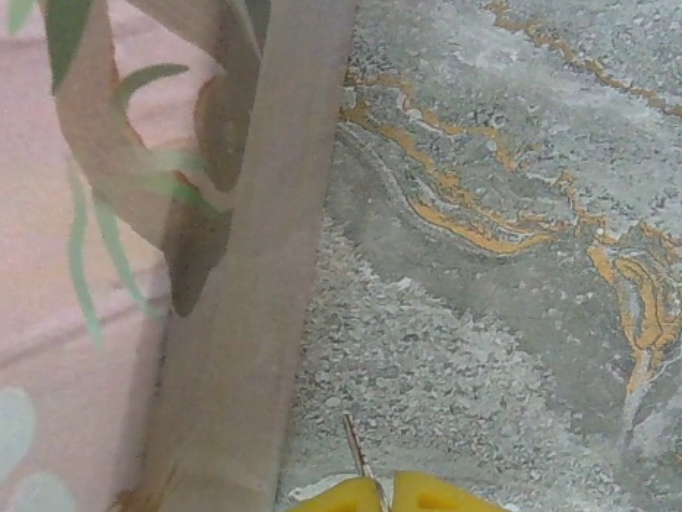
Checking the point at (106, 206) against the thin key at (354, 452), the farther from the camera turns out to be the thin key at (354, 452).
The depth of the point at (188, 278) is 6.6 cm.
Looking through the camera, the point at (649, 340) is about 12.8 cm away.
